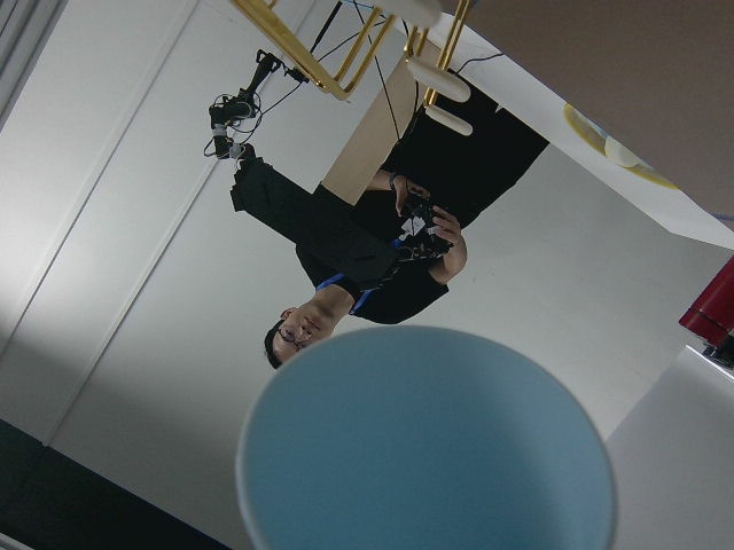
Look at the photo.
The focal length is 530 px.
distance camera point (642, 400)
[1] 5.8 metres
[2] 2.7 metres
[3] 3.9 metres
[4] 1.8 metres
[2] 2.7 metres
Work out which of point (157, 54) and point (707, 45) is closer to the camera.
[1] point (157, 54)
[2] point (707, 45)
[2] point (707, 45)
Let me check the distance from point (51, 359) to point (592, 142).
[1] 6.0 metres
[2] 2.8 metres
[2] 2.8 metres
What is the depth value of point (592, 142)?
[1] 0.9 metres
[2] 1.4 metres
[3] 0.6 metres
[1] 0.9 metres
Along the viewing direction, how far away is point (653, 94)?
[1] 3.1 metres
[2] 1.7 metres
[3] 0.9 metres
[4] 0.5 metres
[4] 0.5 metres
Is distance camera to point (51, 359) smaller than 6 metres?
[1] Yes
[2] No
[1] Yes
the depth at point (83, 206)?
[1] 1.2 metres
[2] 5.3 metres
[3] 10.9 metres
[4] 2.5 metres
[4] 2.5 metres
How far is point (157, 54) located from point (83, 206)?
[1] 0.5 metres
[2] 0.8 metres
[2] 0.8 metres
